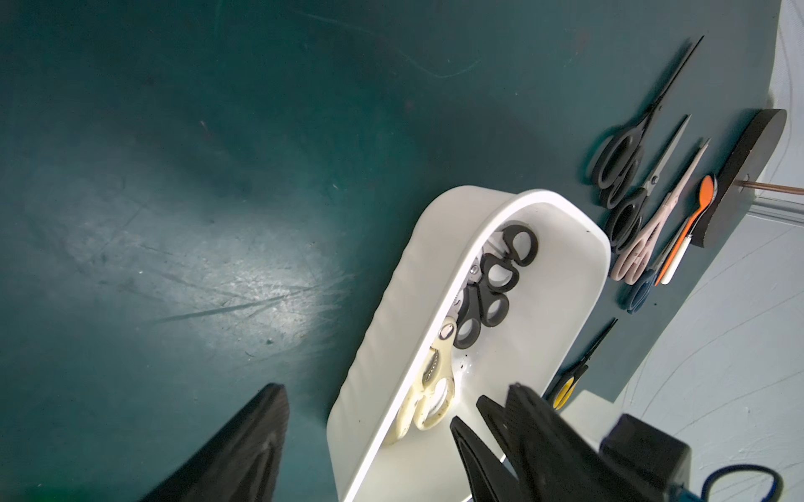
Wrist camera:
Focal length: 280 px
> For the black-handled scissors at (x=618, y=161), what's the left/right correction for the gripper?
Right: 21.6 cm.
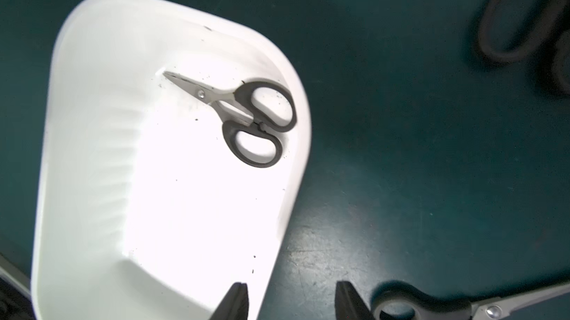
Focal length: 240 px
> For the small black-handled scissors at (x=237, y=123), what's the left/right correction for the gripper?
Left: 3.8 cm.
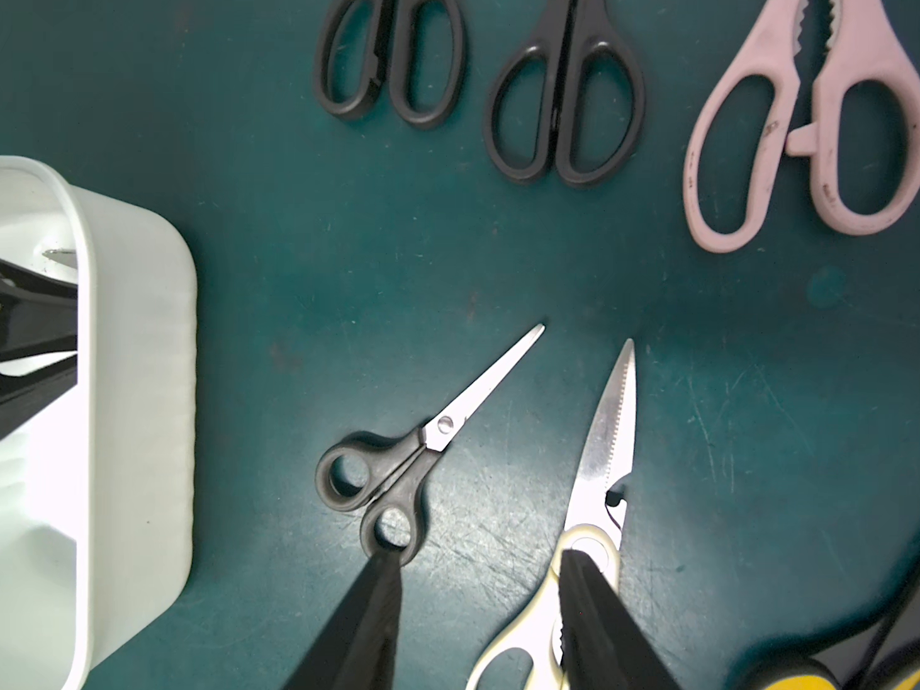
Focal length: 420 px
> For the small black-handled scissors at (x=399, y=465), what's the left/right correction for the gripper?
Left: 3.4 cm.
